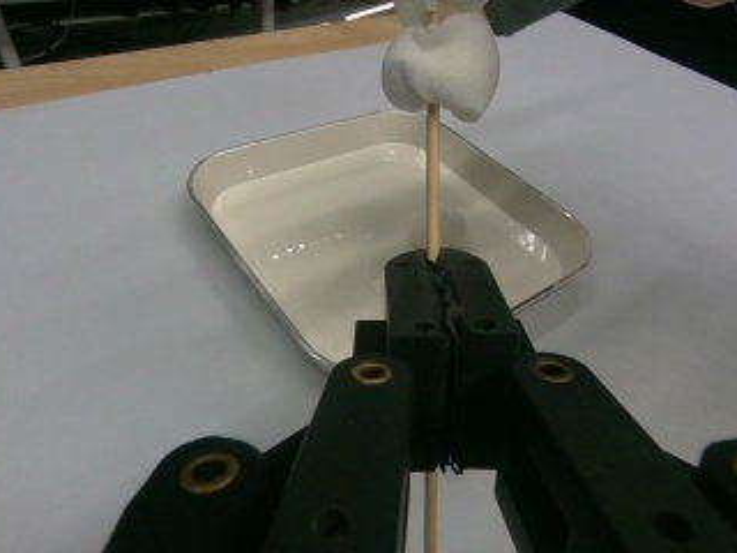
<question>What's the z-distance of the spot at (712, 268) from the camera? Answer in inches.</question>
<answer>The spot at (712, 268) sits about 10 in away.</answer>
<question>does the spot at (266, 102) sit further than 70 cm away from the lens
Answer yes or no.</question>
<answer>No.</answer>
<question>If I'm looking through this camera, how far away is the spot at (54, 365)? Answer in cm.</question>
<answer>18 cm or so.</answer>
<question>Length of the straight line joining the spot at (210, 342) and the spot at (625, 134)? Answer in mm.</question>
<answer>I'd say 315 mm.</answer>
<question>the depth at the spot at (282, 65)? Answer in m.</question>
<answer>About 0.37 m from the camera.</answer>
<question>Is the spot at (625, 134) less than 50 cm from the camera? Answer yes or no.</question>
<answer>Yes.</answer>
